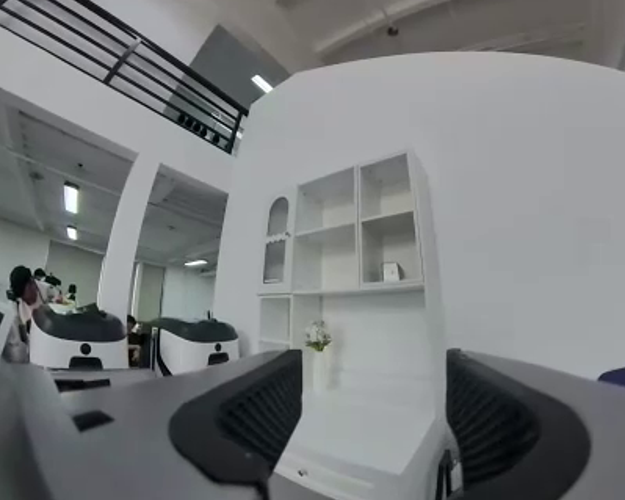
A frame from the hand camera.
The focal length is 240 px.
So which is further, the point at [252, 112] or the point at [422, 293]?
The point at [252, 112].
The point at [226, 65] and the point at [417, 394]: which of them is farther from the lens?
The point at [226, 65].
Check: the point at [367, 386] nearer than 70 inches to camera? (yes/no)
Yes.
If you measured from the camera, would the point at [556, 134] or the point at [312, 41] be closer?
The point at [556, 134].
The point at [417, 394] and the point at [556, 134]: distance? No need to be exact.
58 inches.
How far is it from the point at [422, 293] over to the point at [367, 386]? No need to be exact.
22 inches.
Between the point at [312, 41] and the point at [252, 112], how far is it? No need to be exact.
103 inches.
